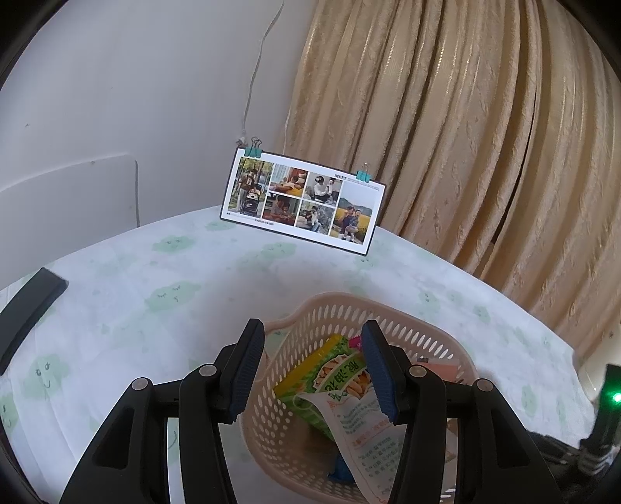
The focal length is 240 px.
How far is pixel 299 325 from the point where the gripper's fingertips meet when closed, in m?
0.04

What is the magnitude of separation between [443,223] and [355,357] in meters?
0.86

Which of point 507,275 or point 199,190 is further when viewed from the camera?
point 199,190

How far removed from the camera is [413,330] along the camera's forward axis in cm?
19.3

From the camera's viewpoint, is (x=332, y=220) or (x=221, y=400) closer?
(x=221, y=400)

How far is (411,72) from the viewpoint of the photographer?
0.64m

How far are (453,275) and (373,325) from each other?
0.43m

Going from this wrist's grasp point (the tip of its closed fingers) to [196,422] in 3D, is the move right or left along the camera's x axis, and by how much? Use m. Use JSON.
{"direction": "left", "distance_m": 0.031}

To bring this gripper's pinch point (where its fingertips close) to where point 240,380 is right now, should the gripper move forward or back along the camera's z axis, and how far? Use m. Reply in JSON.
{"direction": "back", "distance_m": 0.055}

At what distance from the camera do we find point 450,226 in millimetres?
821

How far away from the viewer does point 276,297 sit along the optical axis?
288mm

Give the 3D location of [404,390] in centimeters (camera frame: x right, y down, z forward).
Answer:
(3.2, 4.3, 6.8)

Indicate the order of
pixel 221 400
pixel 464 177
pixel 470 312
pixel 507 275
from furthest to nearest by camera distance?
pixel 464 177 > pixel 507 275 > pixel 470 312 > pixel 221 400

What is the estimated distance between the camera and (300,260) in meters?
0.38

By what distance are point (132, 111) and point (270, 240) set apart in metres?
0.66

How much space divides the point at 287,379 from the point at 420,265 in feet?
1.32

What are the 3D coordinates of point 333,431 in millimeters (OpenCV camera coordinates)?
(12, 93, 107)

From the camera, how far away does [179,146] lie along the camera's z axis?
69.3cm

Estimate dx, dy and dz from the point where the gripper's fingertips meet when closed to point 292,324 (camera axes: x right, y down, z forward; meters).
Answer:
(-0.013, 0.008, 0.033)

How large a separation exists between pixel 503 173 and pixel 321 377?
905 millimetres

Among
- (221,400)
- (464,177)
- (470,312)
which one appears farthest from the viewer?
(464,177)

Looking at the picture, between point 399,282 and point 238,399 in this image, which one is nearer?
point 238,399

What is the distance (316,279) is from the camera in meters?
0.34

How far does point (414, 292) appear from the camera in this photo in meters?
0.38

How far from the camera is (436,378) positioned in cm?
6.8

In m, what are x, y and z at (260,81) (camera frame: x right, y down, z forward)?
(-0.216, -0.782, 0.795)

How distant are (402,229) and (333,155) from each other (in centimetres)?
42.2
